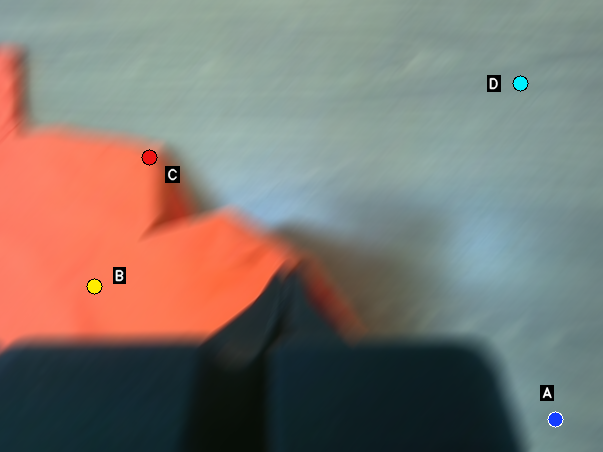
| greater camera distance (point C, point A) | Point C |
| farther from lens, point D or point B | Point B |
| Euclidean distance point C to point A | 31.1 centimeters |
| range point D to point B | 32.9 centimeters |
